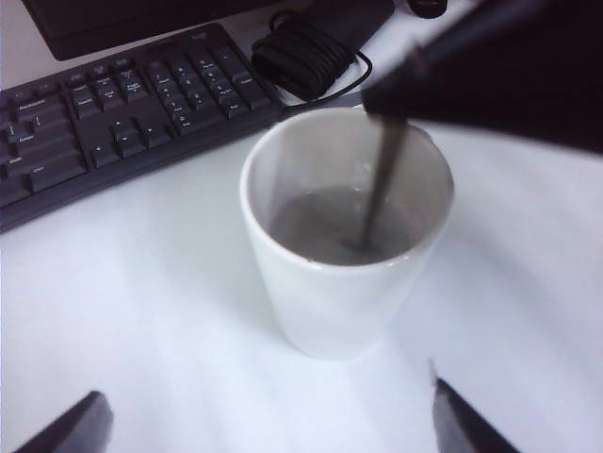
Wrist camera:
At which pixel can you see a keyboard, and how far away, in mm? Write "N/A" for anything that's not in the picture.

114,105, 338 millimetres

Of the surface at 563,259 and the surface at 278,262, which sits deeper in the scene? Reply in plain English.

That would be the surface at 563,259.

